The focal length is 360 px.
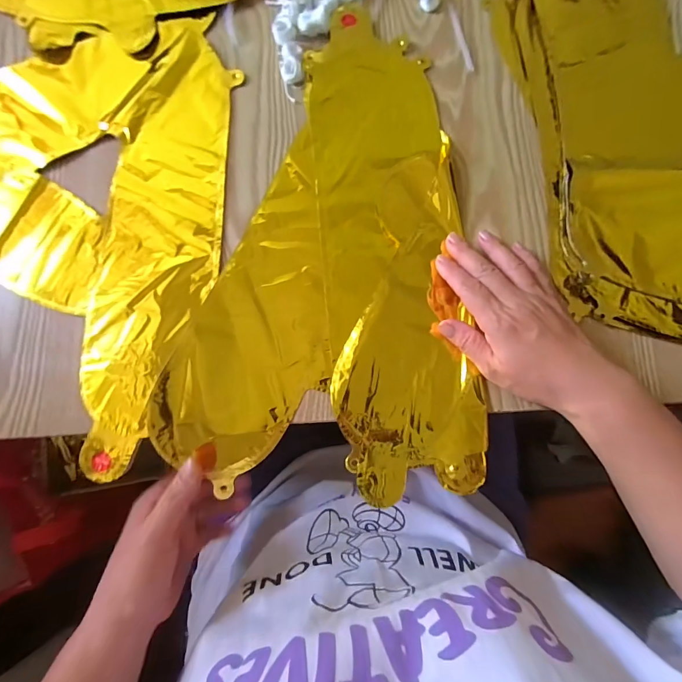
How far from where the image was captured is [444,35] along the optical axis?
0.36 m

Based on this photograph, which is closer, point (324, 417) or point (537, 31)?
point (324, 417)

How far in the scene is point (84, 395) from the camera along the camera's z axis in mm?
296

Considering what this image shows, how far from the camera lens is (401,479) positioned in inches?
11.63

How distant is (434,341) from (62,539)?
2.471 ft

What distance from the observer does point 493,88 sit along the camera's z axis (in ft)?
1.17

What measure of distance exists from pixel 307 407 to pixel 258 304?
0.322 feet

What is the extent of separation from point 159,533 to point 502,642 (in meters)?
0.22

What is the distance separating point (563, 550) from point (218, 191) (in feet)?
2.88

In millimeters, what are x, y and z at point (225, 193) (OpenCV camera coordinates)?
(-107, -137, 331)

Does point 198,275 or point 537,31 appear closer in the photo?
point 198,275

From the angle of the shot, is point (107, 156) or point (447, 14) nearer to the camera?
point (107, 156)

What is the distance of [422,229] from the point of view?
327mm

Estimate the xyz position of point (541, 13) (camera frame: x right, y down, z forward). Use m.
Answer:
(0.206, -0.338, 0.368)

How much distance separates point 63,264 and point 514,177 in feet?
1.37

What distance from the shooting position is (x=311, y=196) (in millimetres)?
333

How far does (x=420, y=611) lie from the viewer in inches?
8.37

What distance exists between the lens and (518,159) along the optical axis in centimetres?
34.7

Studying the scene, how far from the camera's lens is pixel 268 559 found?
32.5cm

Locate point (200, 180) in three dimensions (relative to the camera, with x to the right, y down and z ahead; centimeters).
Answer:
(-13.0, -14.9, 33.0)

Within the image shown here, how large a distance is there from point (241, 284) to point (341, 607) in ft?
0.82
